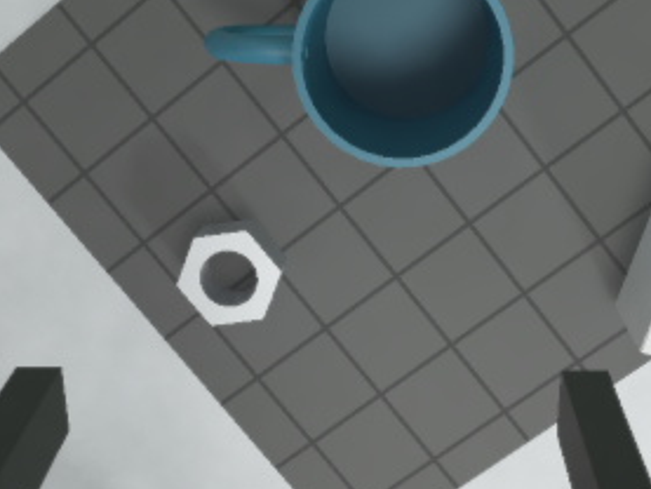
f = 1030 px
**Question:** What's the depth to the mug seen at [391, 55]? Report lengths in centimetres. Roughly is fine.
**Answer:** The camera is 41 centimetres from the mug seen at [391, 55].

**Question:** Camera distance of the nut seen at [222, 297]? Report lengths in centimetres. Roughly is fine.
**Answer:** 44 centimetres from the camera.

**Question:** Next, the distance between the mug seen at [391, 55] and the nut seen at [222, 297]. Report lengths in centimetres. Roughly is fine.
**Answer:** Close to 13 centimetres.

